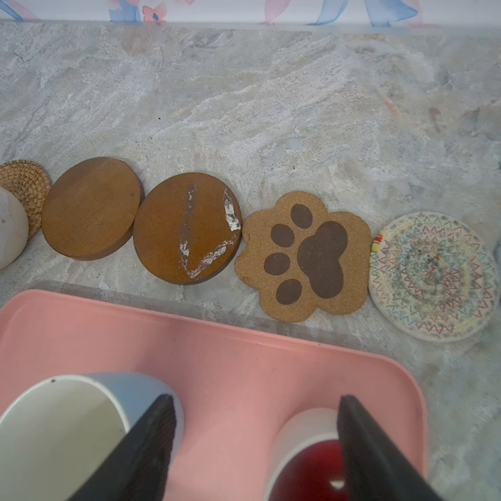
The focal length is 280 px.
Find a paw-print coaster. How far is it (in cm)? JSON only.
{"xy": [303, 261], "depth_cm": 26.6}
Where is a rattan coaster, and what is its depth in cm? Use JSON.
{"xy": [19, 176], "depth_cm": 33.2}
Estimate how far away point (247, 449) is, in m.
0.22
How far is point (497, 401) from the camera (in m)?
0.22
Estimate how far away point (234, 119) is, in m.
0.33
